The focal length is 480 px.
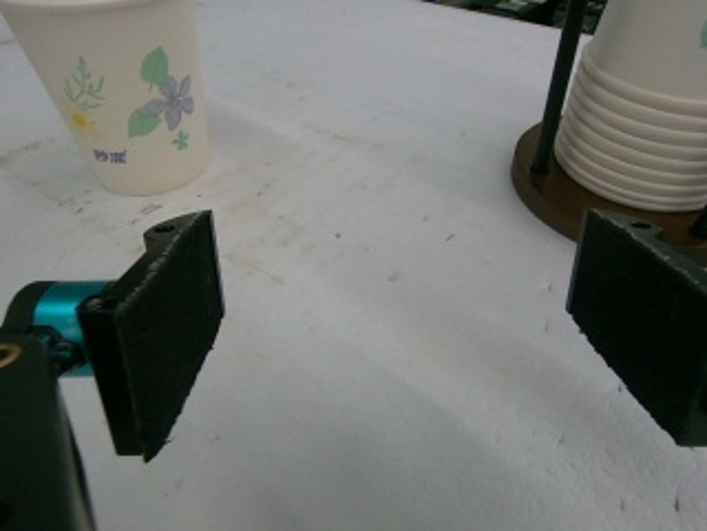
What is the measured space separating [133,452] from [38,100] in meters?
0.29

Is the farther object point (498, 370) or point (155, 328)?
point (498, 370)

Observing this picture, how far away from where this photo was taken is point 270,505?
11.9 centimetres

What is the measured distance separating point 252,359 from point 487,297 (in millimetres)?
82

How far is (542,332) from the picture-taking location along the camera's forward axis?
0.16m

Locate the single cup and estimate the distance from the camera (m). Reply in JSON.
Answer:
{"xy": [115, 91], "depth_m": 0.179}

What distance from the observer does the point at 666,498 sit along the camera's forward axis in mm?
119

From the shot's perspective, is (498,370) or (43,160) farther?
(43,160)

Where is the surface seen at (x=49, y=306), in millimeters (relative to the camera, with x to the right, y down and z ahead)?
(-49, 7, 78)

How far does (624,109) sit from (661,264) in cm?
11.3

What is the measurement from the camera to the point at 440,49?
1.138 ft

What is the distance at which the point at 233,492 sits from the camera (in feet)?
0.40

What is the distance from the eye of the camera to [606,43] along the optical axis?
0.17 m

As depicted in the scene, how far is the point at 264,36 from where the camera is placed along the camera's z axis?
1.216 feet

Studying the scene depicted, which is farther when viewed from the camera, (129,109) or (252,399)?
(129,109)

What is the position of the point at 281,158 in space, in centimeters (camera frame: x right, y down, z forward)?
(-3.5, -5.3, 23.8)

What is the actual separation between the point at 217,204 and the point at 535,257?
134 millimetres

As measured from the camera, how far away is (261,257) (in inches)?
7.27

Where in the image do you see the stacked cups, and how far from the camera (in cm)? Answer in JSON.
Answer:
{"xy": [666, 122], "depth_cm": 16.2}
